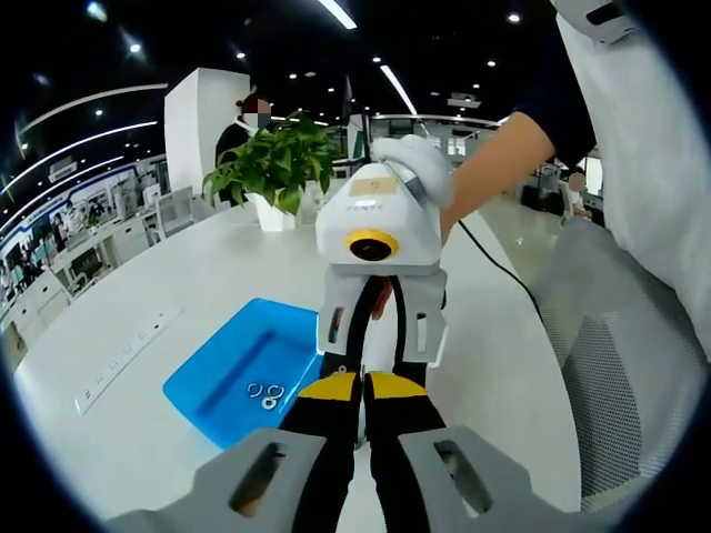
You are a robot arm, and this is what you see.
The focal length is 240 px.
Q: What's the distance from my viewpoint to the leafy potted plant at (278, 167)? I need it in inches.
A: ~20.1 inches
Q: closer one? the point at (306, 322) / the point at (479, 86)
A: The point at (306, 322)
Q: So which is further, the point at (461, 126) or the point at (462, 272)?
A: The point at (461, 126)
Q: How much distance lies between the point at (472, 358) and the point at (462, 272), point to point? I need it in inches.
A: ~8.1 inches
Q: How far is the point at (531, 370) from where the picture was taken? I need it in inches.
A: ~7.7 inches
